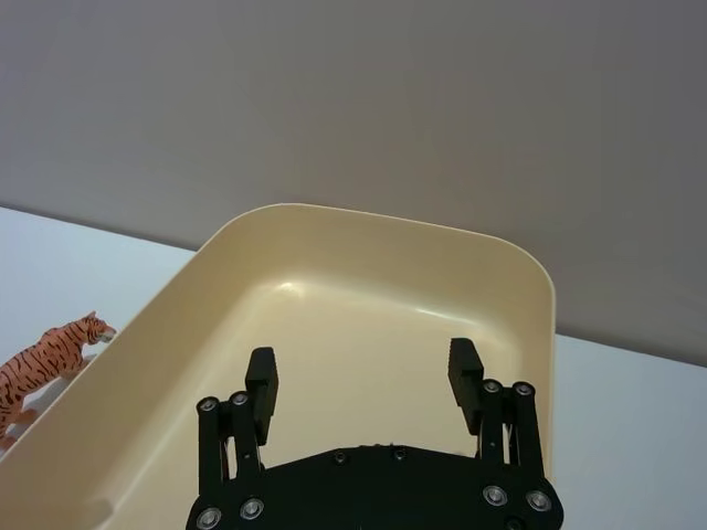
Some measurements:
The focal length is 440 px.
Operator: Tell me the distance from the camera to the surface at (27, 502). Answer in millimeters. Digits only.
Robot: 219
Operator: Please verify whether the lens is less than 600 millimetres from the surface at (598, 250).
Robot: yes
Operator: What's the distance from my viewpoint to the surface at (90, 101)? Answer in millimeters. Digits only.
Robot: 357
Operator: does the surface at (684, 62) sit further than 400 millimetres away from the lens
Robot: no
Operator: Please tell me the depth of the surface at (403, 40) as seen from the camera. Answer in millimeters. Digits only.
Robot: 231
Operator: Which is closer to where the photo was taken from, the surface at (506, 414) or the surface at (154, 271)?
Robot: surface at (506, 414)
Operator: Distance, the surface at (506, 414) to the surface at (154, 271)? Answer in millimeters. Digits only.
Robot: 396
